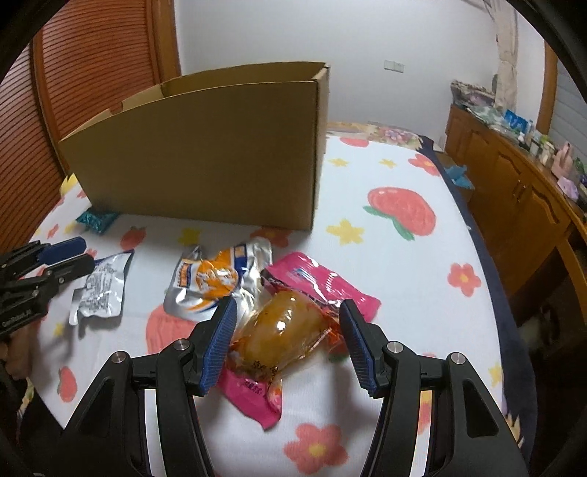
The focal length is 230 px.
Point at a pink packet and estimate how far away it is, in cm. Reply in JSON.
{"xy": [323, 283], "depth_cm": 14.0}
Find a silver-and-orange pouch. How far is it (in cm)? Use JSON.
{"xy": [217, 279], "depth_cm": 14.7}
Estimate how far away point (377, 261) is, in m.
0.168
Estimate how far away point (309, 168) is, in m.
0.143
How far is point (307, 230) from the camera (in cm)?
19.2
